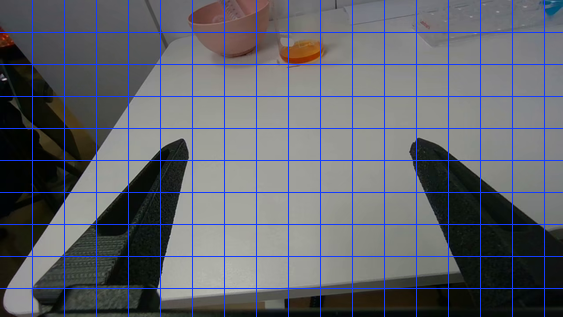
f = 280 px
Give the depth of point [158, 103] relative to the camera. 0.447m
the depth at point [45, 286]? 0.061m
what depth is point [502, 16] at 0.437m
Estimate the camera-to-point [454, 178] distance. 0.092m
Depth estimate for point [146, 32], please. 0.664m
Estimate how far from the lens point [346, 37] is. 0.491m
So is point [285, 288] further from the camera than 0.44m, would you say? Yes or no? No
